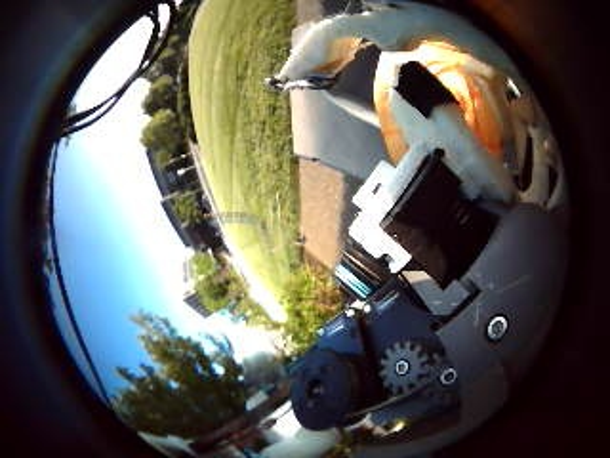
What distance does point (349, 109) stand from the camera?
0.723ft

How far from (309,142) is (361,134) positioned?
0.767 feet

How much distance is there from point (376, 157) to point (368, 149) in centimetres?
3.3

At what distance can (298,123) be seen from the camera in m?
0.529

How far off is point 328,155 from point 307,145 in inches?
4.56

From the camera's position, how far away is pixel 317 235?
1844 mm

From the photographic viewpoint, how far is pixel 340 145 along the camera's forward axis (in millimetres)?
451

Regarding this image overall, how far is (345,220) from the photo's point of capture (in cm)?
134.6

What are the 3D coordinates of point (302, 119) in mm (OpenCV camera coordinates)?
(-8, -429, 505)

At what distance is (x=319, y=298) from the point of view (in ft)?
6.225

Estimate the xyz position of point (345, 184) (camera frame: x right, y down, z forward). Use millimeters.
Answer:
(349, -344, 1162)

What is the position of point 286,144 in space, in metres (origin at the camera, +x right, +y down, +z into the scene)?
(-0.187, -0.878, 1.435)

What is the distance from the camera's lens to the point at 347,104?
228 mm

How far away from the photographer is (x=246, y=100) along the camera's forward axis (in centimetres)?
158.1

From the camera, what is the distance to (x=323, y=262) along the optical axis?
2.038 meters
